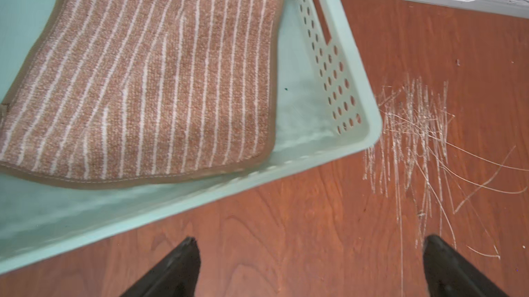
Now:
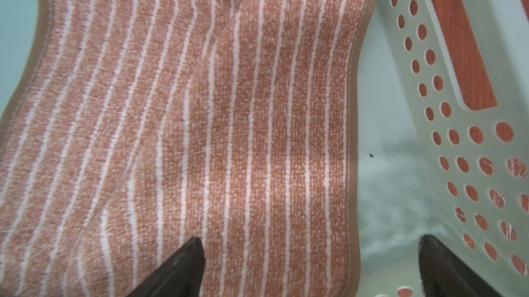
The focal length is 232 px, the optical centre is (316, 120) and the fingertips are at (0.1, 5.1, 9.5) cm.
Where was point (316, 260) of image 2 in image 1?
[247, 146]
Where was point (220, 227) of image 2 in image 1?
[184, 128]
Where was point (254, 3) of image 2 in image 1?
out of view
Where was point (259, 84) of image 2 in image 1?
[212, 40]
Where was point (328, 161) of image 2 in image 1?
[257, 90]
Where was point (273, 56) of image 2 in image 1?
[221, 23]
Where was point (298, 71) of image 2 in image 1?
[238, 35]
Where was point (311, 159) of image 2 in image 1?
[246, 88]
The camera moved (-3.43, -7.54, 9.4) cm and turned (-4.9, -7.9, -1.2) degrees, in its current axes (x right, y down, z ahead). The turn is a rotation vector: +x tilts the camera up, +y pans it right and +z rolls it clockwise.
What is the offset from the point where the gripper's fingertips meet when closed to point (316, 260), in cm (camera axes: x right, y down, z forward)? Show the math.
Same point in image 1: (247, 146)
Lens distortion: small
With the camera's turn undone = (247, 146) rotated by (4.9, 7.9, 1.2) degrees = (281, 124)
Shift in y = 124 - 260 = -136 px
Pixels from centre = 124 - 120 = 4 px
Depth = (focal length * move down - pixels from centre * move ahead) / shift = (232 * (-7.54) - 4 * 9.4) / (-136) = (-1749.28 - 37.6) / (-136) = -1786.88 / (-136) = 13.1 cm
Right of the camera: about 0.0 cm
Down from the camera: about 7.3 cm
Offset = (right, down, depth) - fingertips = (0.0, 7.3, 13.1) - (0.1, 5.1, 9.5) = (-0.1, 2.2, 3.6) cm
If I closed now, would that point be between the fingertips? no
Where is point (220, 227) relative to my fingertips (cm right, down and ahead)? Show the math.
Same point in image 1: (184, 128)
Lens distortion: small
With the camera's turn undone = (184, 128) rotated by (4.9, 7.9, 1.2) degrees = (223, 106)
Shift in y = 106 - 227 = -121 px
Pixels from centre = 106 - 120 = -14 px
Depth = (focal length * move down - pixels from centre * move ahead) / shift = (232 * (-7.54) - (-14) * 9.4) / (-121) = (-1749.28 - (-131.6)) / (-121) = -1617.68 / (-121) = 13.4 cm
Right of the camera: about -5.6 cm
Down from the camera: about 5.8 cm
Offset = (right, down, depth) - fingertips = (-5.6, 5.8, 13.4) - (0.1, 5.1, 9.5) = (-5.7, 0.7, 3.9) cm
If I closed now, would that point be between the fingertips? no
